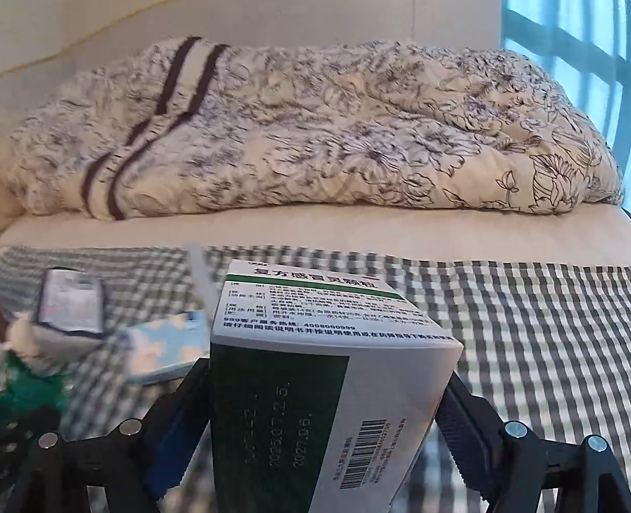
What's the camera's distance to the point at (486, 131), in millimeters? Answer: 433
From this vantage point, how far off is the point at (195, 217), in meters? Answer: 0.463
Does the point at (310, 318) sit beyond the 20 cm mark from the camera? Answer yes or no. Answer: no
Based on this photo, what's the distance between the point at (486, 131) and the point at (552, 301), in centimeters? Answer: 31.1
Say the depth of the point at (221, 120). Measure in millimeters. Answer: 668
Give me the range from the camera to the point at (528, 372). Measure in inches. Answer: 7.7
